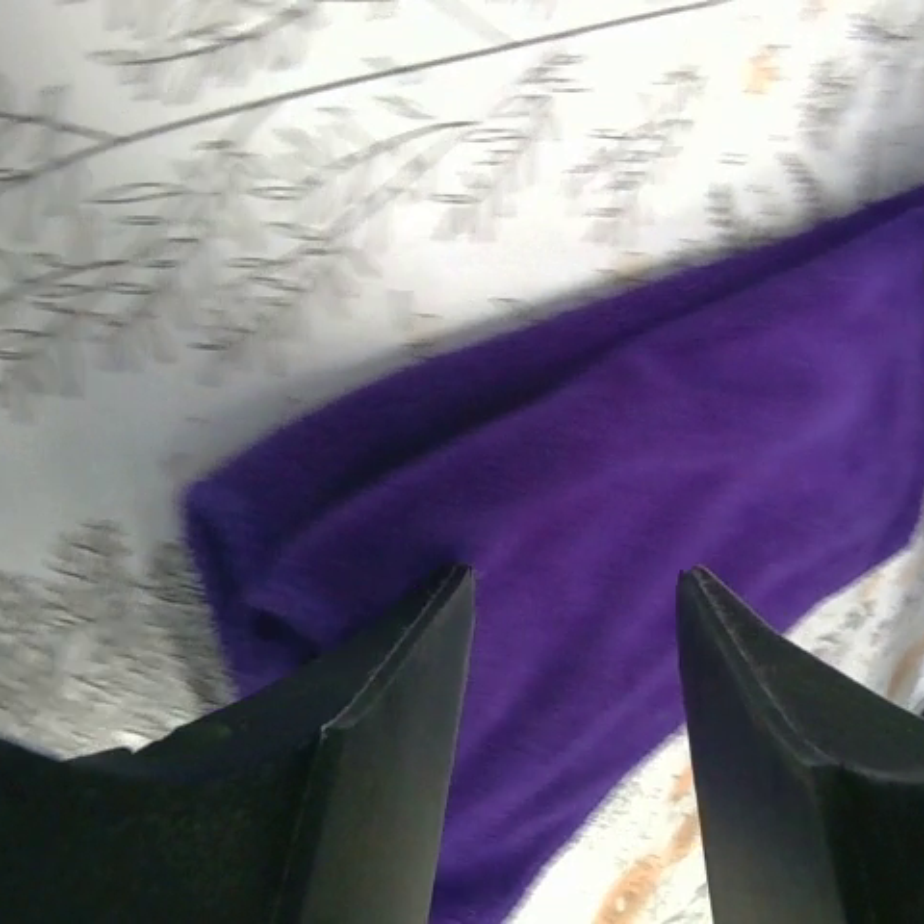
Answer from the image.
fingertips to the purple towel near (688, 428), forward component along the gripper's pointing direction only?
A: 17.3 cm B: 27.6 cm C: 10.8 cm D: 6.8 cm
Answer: D
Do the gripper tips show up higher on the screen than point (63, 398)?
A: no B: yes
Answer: A
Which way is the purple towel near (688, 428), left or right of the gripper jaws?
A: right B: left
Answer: A
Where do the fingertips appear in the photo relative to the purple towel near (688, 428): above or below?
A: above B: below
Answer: B
